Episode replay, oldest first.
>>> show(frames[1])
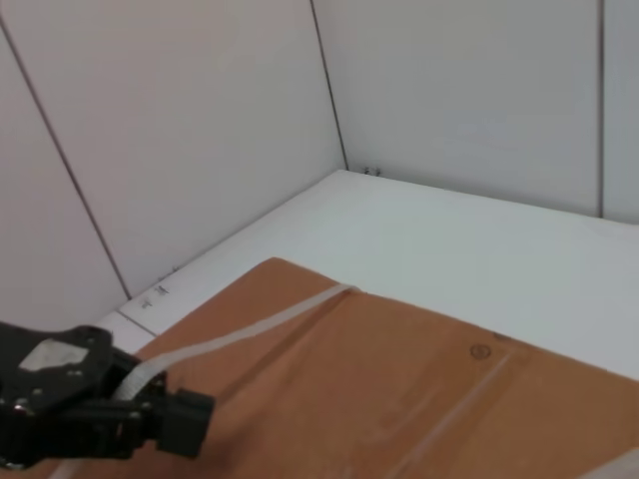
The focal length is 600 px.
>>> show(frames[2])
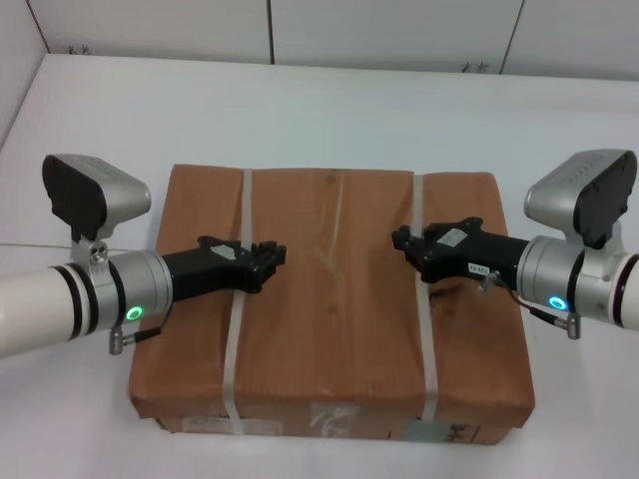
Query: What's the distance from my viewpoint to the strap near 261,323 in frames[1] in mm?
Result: 651
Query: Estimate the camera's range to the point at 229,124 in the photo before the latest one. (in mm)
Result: 802
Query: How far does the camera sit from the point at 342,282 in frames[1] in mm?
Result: 701
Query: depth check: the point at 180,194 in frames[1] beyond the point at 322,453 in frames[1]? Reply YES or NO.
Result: YES
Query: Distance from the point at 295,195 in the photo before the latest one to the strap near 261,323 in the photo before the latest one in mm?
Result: 317
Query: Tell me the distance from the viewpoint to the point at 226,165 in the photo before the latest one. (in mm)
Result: 817
